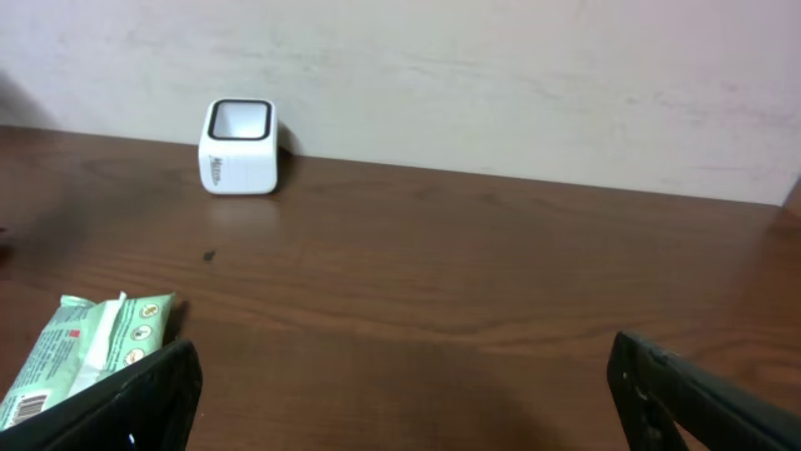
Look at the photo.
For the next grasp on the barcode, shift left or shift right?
Left
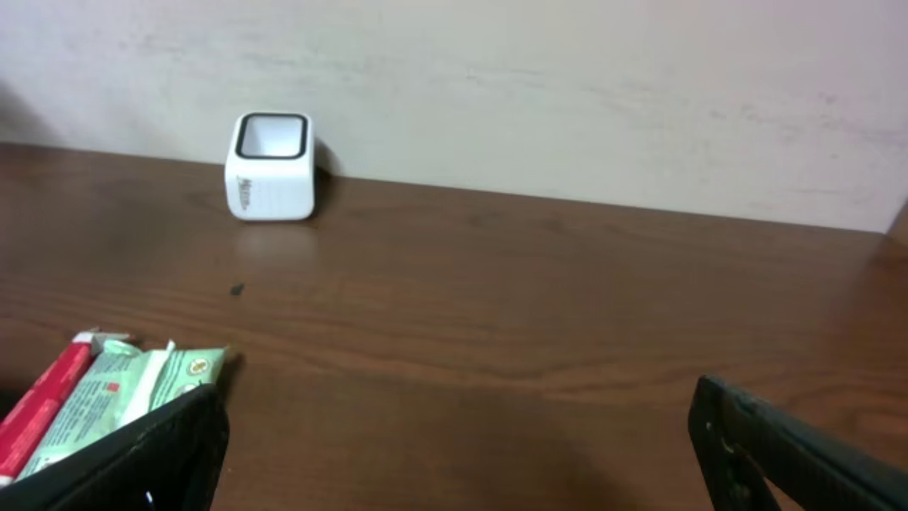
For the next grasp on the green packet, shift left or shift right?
Left
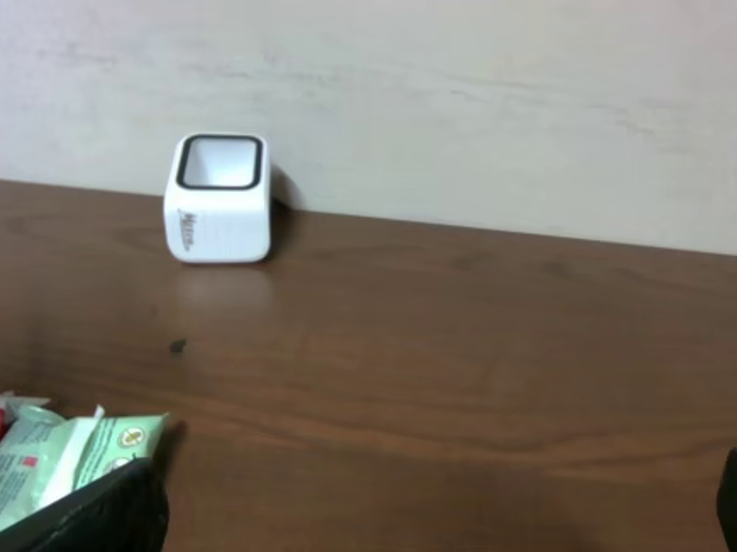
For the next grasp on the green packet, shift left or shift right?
Left
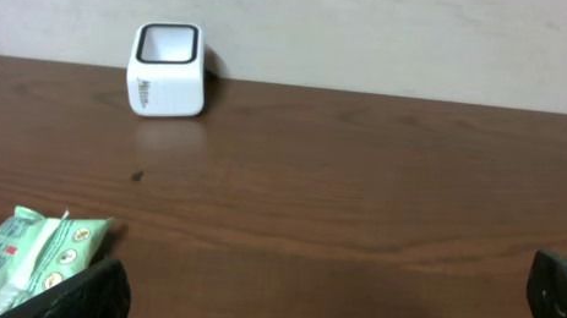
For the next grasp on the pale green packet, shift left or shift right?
Left
